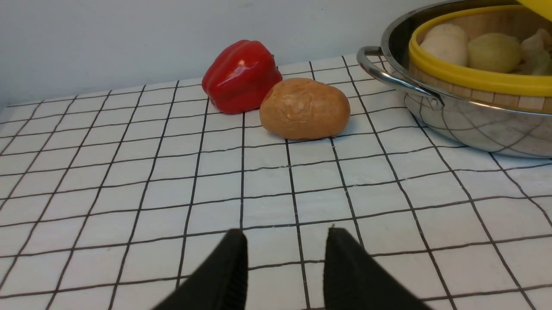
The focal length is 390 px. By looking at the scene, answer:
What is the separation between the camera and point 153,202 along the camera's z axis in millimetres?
351

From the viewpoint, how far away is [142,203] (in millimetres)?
353

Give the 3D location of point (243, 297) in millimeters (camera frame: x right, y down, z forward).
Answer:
(-9, 38, 106)

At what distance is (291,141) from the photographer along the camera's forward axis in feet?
1.32

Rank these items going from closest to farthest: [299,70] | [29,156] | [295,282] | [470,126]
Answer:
[295,282] < [470,126] < [29,156] < [299,70]

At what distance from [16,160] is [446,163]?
1.459 feet

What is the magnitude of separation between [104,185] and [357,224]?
0.24 meters

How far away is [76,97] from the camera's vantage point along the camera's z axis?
53.3 centimetres

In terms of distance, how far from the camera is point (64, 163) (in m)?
0.41

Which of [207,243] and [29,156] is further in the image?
[29,156]

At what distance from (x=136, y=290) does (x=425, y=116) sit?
0.959ft

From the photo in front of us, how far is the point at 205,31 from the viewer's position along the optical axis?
1.692 feet

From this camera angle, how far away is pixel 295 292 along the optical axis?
0.874 ft

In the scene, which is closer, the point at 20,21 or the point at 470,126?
the point at 470,126

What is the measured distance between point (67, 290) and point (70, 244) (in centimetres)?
4.7

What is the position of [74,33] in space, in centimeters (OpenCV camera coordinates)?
(-26.0, -16.2, 50.1)

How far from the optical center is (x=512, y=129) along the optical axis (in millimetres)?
313

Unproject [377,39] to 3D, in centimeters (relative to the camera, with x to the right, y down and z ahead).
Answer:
(14.0, -16.8, 54.5)

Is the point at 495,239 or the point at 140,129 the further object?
the point at 140,129

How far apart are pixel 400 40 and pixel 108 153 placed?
341 millimetres

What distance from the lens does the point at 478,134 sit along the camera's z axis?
1.106 ft

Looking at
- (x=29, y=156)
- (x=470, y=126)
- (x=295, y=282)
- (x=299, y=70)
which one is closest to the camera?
(x=295, y=282)

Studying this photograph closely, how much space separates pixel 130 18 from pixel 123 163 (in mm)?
208
